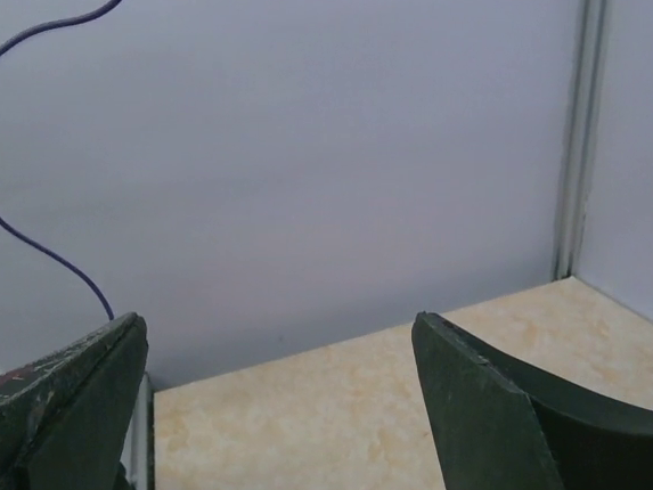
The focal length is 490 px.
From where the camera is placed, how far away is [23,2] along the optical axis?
0.51 m

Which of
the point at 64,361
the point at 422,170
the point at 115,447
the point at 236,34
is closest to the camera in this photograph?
the point at 64,361

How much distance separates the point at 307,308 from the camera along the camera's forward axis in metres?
0.77

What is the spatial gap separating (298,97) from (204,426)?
44.3cm

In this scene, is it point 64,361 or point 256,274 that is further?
point 256,274

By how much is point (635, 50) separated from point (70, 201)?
2.534 ft

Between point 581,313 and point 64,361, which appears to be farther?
point 581,313

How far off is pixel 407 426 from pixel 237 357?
0.30 meters

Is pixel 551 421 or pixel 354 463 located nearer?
pixel 551 421

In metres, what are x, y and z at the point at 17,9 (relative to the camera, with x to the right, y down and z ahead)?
(-0.329, -0.251, 0.505)

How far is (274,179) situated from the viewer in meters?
0.67

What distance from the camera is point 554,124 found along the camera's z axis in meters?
0.79

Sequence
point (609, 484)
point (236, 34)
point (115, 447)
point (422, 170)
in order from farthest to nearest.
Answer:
point (422, 170) > point (236, 34) > point (115, 447) > point (609, 484)

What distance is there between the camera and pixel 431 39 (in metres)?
0.67

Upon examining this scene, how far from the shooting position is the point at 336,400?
2.112ft

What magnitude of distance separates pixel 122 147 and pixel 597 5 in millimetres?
671

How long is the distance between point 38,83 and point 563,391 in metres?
0.62

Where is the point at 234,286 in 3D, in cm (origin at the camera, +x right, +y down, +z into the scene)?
(-13.6, 6.1, 71.7)

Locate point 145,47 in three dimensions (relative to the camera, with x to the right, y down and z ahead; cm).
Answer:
(-21.0, -22.9, 56.1)

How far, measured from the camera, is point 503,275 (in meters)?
0.88

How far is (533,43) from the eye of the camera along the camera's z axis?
2.364 feet

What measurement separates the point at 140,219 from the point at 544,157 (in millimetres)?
622

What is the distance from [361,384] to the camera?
666 millimetres
